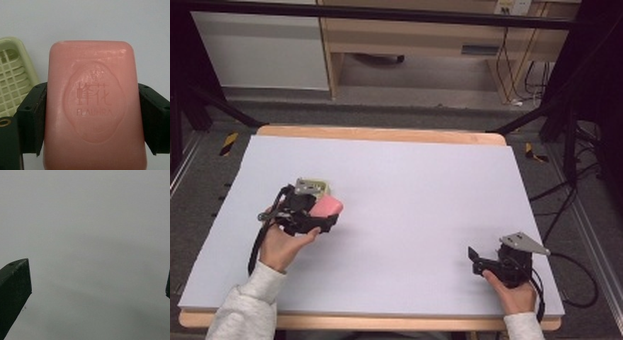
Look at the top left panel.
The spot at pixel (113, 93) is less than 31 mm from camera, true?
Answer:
No.
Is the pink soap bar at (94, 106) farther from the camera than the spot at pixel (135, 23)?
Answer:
No.
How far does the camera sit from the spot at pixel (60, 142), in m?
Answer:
~0.067 m.
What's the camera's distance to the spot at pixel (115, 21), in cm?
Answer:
~25.1 cm.
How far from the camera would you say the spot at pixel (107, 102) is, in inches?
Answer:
~2.8 in.
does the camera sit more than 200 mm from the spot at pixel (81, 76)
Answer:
No.
